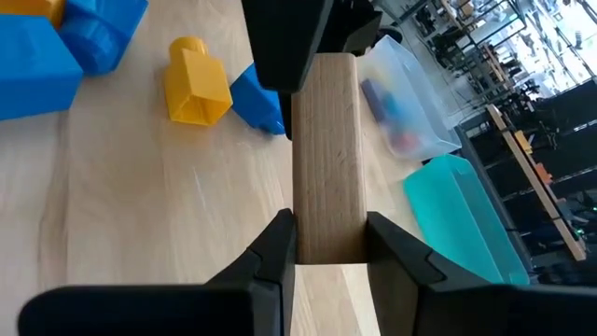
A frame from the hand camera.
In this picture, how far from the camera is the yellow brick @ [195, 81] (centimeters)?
18.8 cm

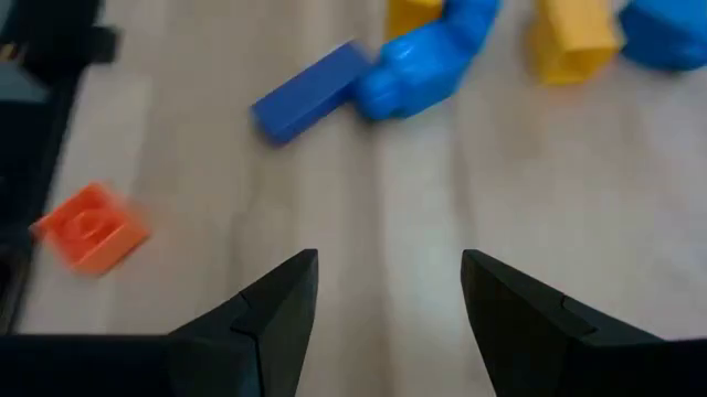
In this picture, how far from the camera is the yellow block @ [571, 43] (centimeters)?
19.3 cm

